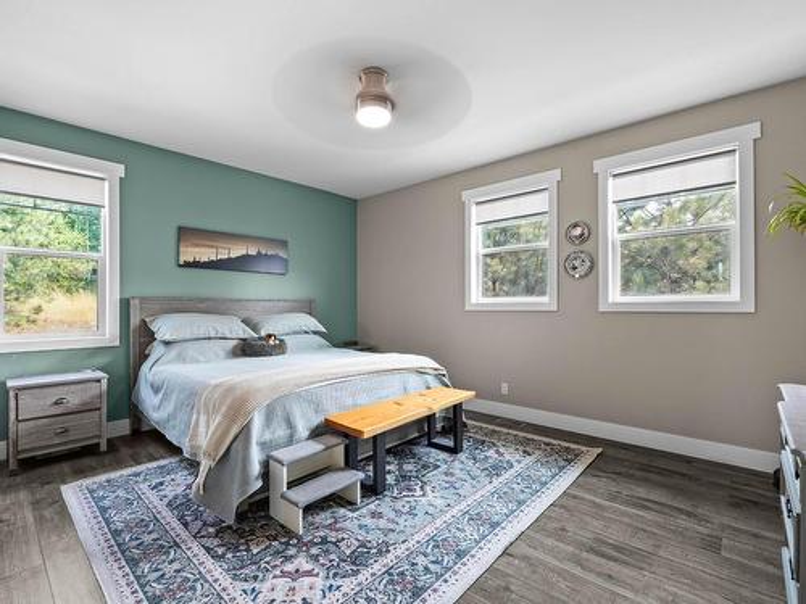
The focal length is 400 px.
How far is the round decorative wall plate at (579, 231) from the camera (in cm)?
356.4
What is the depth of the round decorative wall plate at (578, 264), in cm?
355.8
